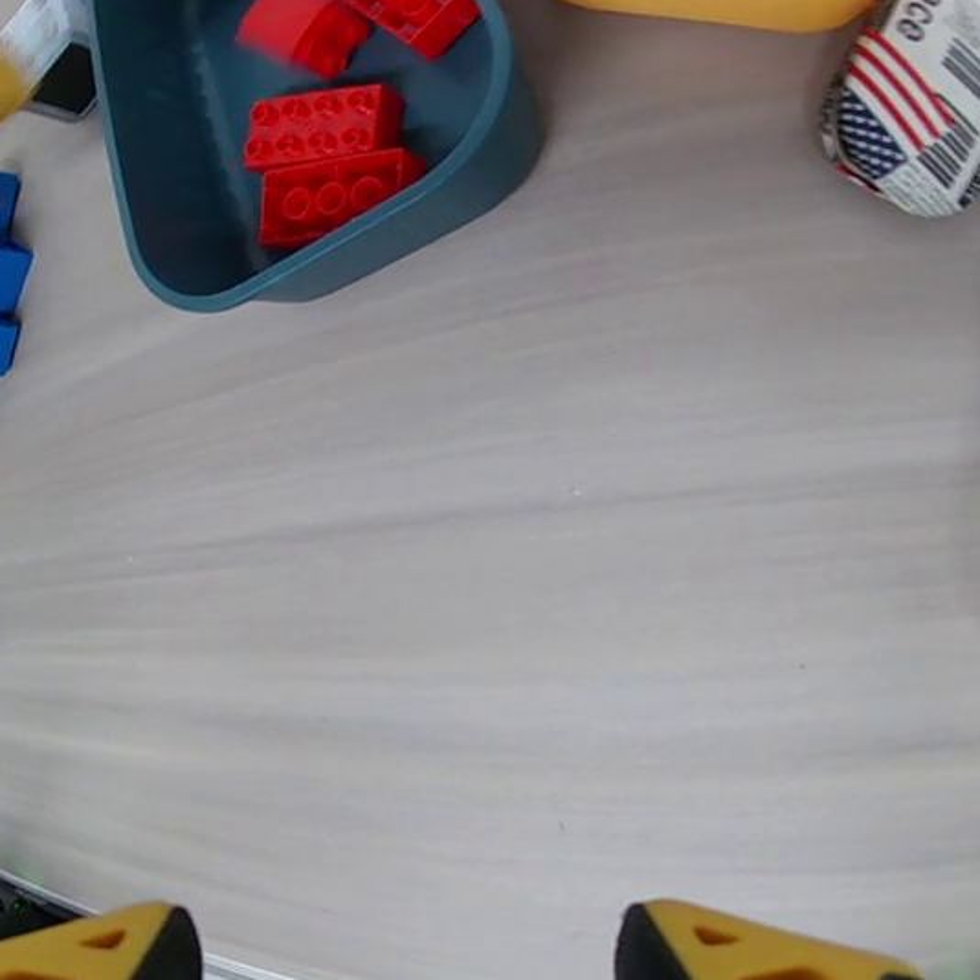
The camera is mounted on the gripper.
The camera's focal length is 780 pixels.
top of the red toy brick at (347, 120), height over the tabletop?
2.7 cm.
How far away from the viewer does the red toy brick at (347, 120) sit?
26.1 cm.
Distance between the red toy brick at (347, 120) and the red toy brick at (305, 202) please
3.8 cm.
